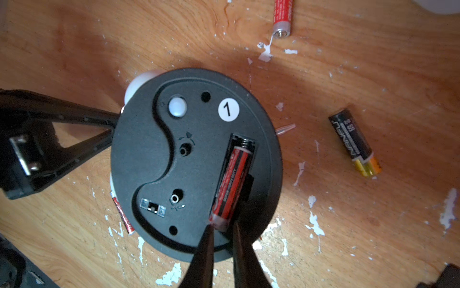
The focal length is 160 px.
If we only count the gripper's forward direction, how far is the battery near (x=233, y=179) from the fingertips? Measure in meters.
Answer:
around 0.014m
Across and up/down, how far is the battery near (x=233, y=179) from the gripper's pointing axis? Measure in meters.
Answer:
right 0.004m and up 0.026m
